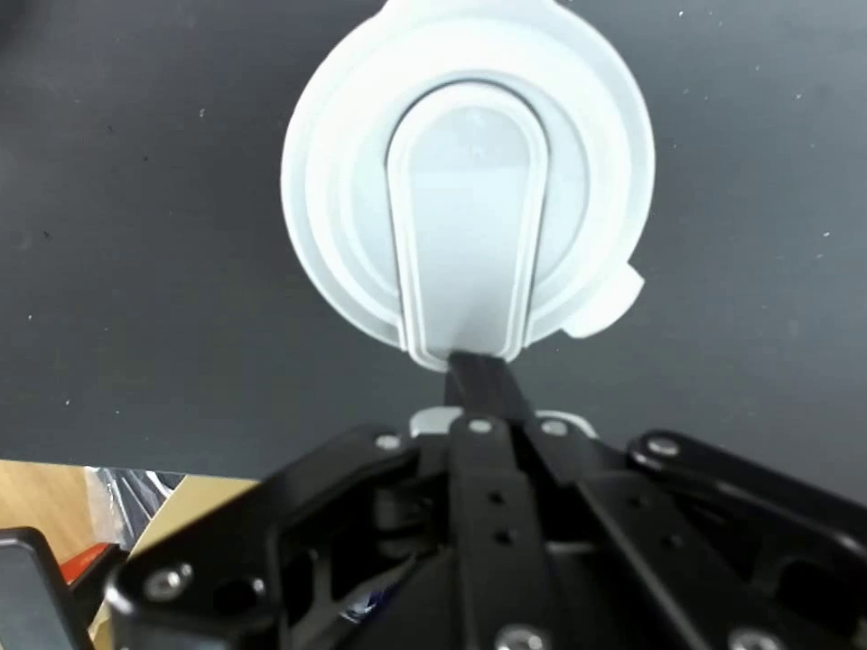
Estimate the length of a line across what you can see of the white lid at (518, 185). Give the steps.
Real size: about 8.6 cm
Endpoints: (282, 185), (652, 185)
Size in pixels = 652 - 282 = 370 px
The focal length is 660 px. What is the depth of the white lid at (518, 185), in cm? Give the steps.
Distance = focal length * real size / size in pixels = 660 * 8.6 / 370 = 15.3 cm
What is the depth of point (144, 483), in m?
0.812
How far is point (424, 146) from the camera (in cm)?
14.9
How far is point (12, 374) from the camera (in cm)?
45.8
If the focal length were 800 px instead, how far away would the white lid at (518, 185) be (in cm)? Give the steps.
Distance = focal length * real size / size in pixels = 800 * 8.6 / 370 = 18.6 cm
